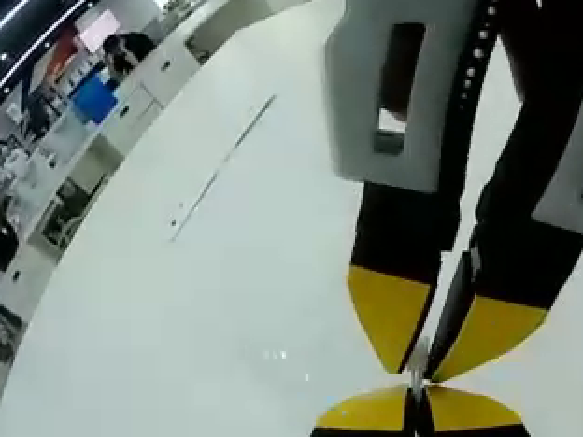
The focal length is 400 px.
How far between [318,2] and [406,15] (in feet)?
3.308

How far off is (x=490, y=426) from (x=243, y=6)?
10.611 feet

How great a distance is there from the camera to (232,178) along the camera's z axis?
56.1 cm

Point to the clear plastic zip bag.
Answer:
(449, 299)

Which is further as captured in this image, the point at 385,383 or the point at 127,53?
the point at 127,53

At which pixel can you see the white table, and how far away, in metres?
(178,352), 0.411 metres

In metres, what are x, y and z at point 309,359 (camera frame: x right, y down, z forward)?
(0.010, 0.111, 0.301)

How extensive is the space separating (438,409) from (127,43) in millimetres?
3792

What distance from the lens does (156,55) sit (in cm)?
268.2

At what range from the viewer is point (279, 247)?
0.404m

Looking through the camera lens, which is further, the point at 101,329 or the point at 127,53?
the point at 127,53

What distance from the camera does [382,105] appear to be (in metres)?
0.088

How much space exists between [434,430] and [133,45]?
3782 mm

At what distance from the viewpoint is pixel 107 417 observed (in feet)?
1.433

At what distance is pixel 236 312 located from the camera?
1.274ft

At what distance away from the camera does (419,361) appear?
124mm

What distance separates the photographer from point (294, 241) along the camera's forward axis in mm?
395

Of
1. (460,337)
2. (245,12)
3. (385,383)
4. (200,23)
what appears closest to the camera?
(460,337)

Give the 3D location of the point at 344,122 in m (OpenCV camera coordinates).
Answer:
(0.012, -0.023, 0.092)
